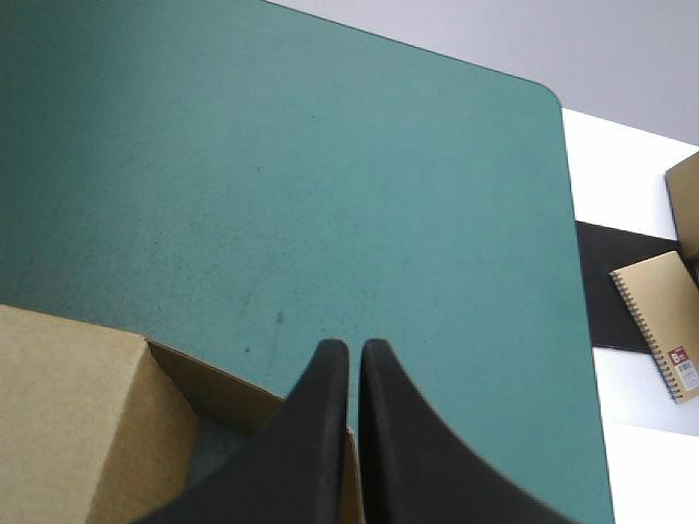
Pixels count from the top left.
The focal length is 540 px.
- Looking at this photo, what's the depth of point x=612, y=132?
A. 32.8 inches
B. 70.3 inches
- A.
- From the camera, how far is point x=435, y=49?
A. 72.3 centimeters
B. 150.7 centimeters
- A.
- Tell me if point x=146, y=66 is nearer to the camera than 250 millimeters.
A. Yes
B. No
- B.
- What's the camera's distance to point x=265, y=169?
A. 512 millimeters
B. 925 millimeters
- A.
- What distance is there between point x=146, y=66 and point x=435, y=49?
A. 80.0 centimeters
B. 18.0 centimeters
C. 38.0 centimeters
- C.
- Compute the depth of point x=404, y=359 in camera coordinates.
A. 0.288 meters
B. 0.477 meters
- B.
